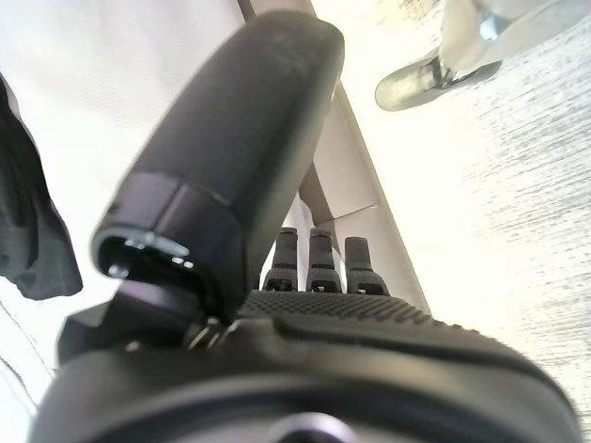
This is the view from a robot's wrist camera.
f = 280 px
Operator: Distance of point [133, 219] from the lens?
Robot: About 0.046 m from the camera.
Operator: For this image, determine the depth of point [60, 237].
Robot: The depth is 0.312 m.
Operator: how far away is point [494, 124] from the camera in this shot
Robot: Roughly 0.487 m.
